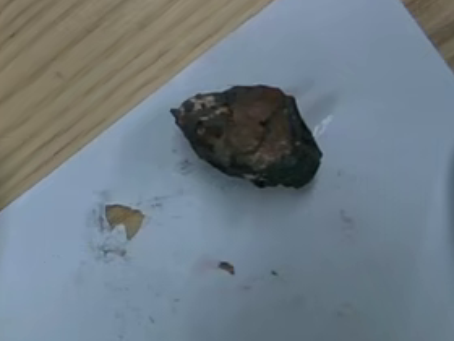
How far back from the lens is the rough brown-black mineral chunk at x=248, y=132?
~11.3 cm
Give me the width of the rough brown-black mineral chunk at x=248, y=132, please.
~1.8 cm
